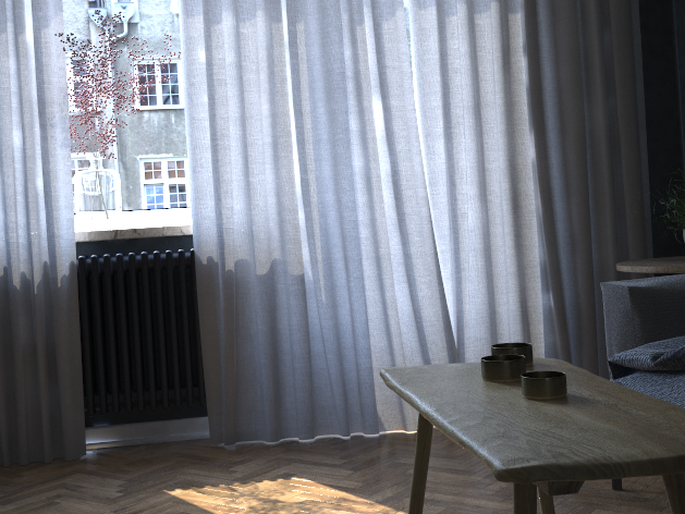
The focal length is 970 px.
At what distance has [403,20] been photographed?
372 cm

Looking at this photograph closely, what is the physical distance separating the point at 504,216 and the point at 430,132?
1.45ft

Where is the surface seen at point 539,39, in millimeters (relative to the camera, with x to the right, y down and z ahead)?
(772, -851, 3760)

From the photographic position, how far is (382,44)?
365 cm

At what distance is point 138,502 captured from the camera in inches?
116

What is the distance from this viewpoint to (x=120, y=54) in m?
3.94

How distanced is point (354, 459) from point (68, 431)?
1063 millimetres

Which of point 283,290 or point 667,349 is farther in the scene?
point 283,290

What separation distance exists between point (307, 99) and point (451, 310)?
39.0 inches

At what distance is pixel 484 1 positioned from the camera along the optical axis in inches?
147

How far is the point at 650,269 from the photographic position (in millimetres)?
3069

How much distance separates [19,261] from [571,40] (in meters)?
2.27

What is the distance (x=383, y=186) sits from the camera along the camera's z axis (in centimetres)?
372

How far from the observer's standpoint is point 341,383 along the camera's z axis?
12.0ft

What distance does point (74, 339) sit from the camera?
3576 mm

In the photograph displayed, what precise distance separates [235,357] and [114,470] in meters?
0.60

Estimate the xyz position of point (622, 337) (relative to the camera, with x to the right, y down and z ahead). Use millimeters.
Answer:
(773, 220, 2697)

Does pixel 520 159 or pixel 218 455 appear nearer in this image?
pixel 218 455

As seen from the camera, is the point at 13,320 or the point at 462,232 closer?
the point at 13,320

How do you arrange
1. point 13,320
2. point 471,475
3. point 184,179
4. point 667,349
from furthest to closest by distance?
1. point 184,179
2. point 13,320
3. point 471,475
4. point 667,349

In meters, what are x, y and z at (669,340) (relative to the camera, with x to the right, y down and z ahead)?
(0.85, 0.22, 2.55)

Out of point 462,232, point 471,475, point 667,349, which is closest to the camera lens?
point 667,349

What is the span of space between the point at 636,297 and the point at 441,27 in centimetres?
150
